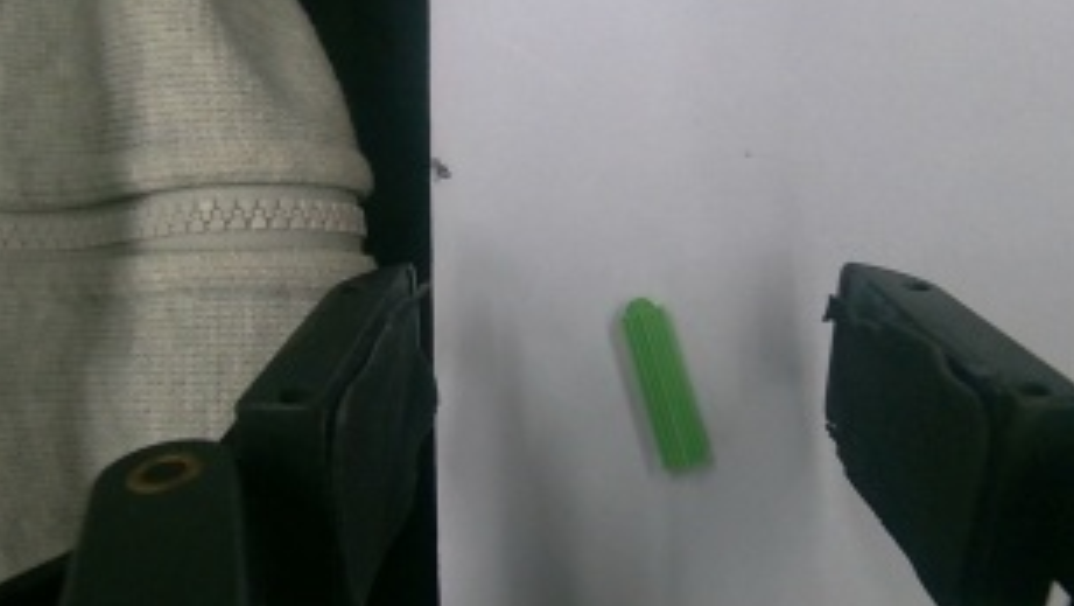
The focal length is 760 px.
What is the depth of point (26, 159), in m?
0.147
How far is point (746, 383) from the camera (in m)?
0.117
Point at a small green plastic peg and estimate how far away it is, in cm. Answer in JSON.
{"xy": [666, 383], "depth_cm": 11.4}
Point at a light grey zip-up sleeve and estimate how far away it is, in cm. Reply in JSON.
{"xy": [33, 201], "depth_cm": 14.6}
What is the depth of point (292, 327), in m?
0.143
